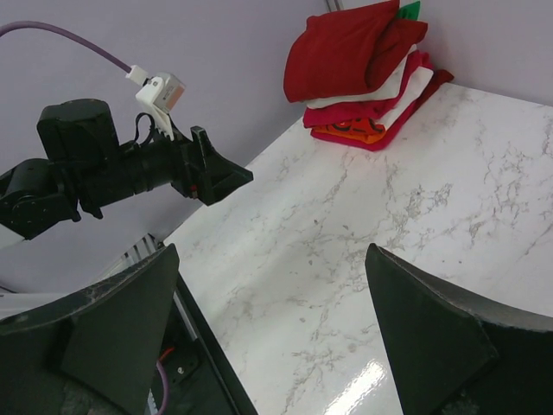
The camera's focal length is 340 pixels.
**camera to the spot at (255, 135) distance pls
No need to be exact. Spell it out.**
nine hundred three millimetres

**Need depth of the spot at (397, 272) from the camera. No need to be exact. Spell it out.**
one hundred twelve millimetres

**Please compare the spot at (533, 162) and the spot at (389, 149) and say which is nearer to the camera.**
the spot at (533, 162)

**Measured from the camera, is the spot at (125, 277) farther than the spot at (143, 47)?**
no

**How far does the camera sit from the spot at (448, 194)? No need to be exact. Spell it out.**
five hundred sixty-eight millimetres

**What distance is there between the spot at (143, 47) and the spot at (389, 149)? No need to be exact. Spell it out.**
five hundred thirty-two millimetres

